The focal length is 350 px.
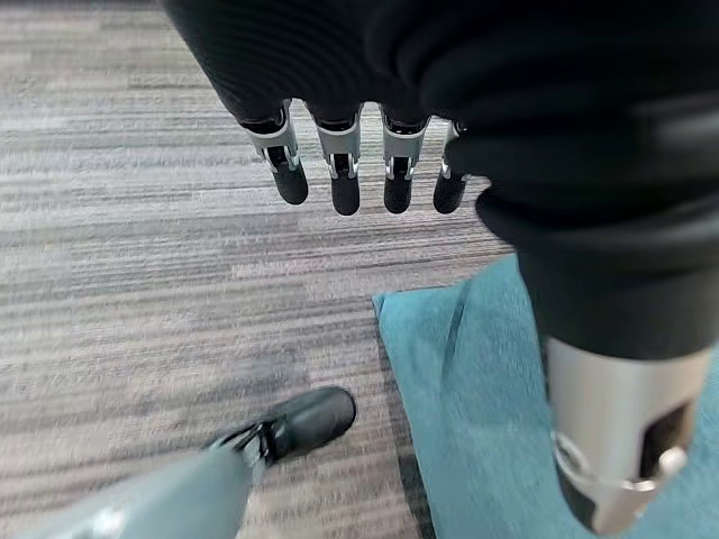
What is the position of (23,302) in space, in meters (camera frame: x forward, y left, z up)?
(0.493, 0.484, -0.018)

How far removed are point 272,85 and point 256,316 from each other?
0.47 metres

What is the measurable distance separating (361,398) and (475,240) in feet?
1.06

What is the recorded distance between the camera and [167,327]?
0.51m

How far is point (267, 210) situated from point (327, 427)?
34.9 cm

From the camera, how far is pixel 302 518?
456 millimetres

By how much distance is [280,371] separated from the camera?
505 mm

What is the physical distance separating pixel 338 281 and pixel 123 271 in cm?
31.8

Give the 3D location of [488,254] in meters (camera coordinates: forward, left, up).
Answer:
(0.596, -0.205, 0.060)

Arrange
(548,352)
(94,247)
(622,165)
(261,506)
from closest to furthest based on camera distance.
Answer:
(622,165) < (548,352) < (261,506) < (94,247)

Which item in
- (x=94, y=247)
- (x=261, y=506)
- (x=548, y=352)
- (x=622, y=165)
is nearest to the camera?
(x=622, y=165)

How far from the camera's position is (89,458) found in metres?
0.45

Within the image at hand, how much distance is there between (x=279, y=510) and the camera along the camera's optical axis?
0.46m

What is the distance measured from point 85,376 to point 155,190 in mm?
295

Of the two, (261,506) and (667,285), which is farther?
(261,506)

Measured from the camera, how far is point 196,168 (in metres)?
0.59

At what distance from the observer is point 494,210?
6.7 centimetres

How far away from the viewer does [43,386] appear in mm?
464

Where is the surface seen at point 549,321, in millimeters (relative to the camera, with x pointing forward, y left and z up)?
(68, -35, -6)

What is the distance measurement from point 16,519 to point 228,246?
427 millimetres

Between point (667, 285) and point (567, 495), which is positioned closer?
point (667, 285)

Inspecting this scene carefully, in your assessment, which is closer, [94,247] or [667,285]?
[667,285]

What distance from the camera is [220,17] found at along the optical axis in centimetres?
6.4
